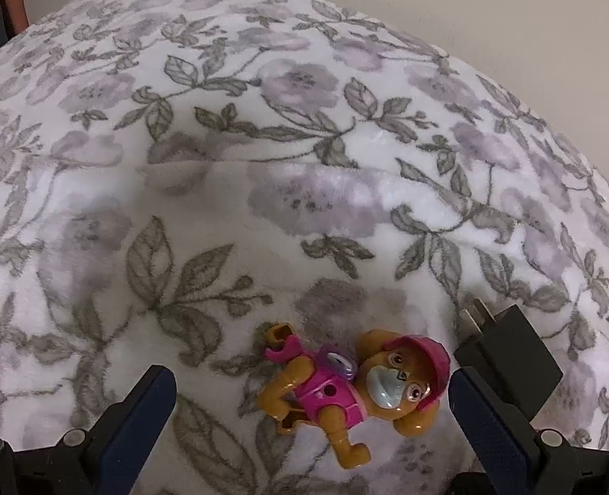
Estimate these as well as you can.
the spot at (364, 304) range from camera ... 16 centimeters
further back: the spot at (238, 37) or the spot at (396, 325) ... The spot at (238, 37)
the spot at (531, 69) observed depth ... 26 centimeters
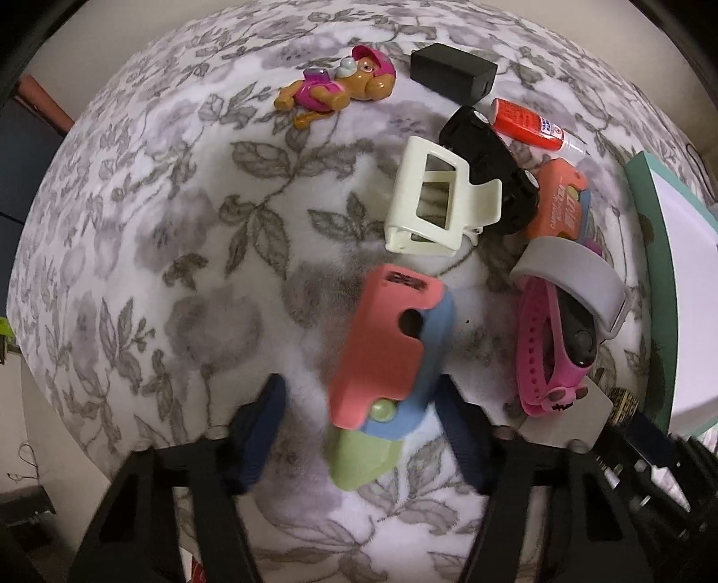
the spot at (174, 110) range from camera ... 17 centimeters
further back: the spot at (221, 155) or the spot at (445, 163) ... The spot at (221, 155)
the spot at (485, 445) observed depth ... 7 centimeters
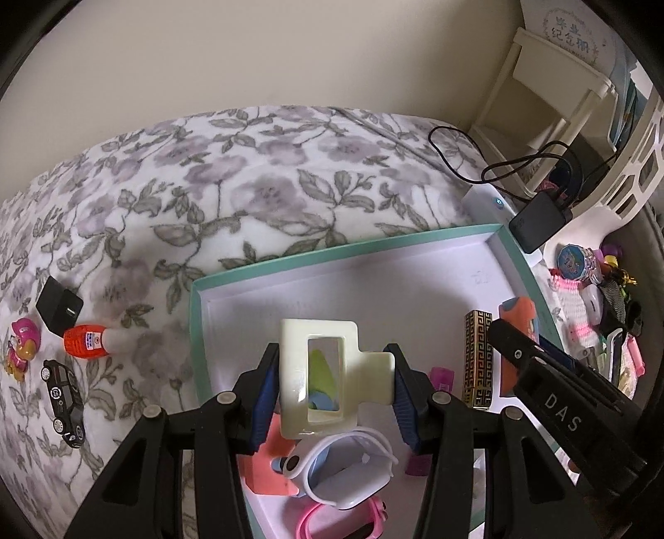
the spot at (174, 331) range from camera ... 16 centimeters
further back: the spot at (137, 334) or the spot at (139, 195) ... The spot at (139, 195)
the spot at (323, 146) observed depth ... 27 centimeters
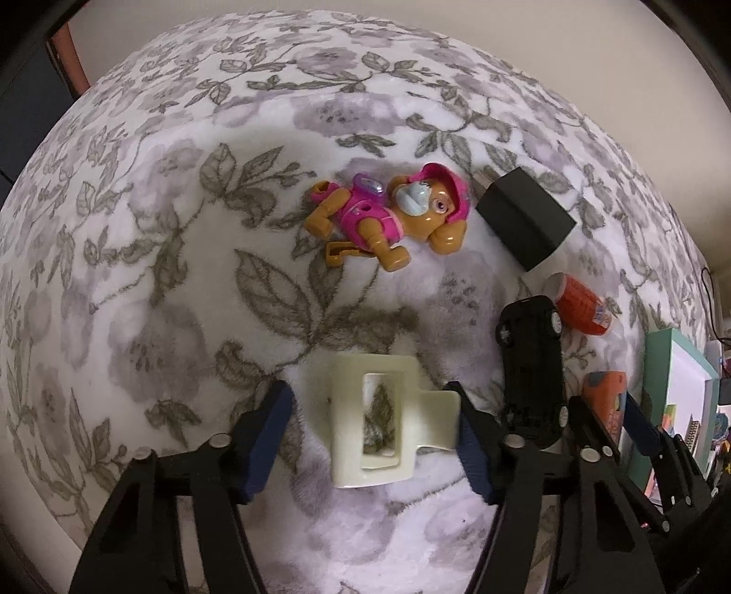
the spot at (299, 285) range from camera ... 13 centimeters
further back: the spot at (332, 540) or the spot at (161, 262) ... The spot at (161, 262)
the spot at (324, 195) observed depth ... 13 centimeters
